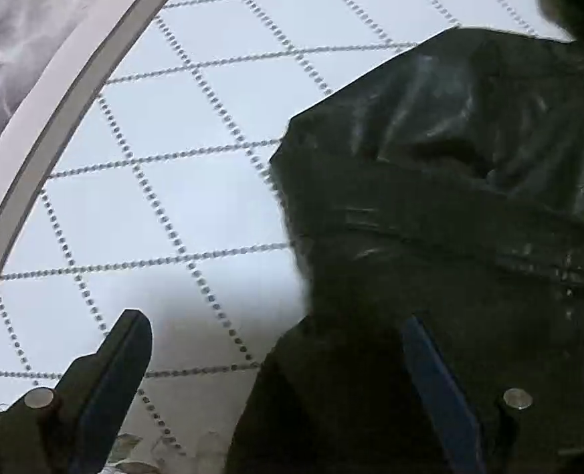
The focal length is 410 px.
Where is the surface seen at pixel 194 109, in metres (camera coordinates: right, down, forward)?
(-0.058, -0.075, 0.233)

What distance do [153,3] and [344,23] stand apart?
139 millimetres

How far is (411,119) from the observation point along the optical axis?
0.217 meters

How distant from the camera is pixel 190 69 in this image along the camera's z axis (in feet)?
0.784

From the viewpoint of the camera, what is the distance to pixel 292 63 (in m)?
0.239

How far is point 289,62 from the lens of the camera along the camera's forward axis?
0.239 metres

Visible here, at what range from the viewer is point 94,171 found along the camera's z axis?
226 mm

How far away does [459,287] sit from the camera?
19.2 centimetres

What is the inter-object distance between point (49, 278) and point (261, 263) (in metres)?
0.126

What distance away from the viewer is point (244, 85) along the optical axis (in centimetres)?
23.6

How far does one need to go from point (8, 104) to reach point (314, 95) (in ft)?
0.730

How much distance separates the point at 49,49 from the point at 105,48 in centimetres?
5.3

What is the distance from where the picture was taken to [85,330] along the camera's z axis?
20.6 cm

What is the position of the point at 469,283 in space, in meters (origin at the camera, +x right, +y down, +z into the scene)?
(0.089, 0.024, 0.194)

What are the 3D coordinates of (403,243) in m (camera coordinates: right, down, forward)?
(0.054, 0.003, 0.198)

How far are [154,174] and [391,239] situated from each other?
0.134 metres

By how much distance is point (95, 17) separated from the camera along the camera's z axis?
0.256m

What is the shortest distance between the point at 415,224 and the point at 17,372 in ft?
0.790
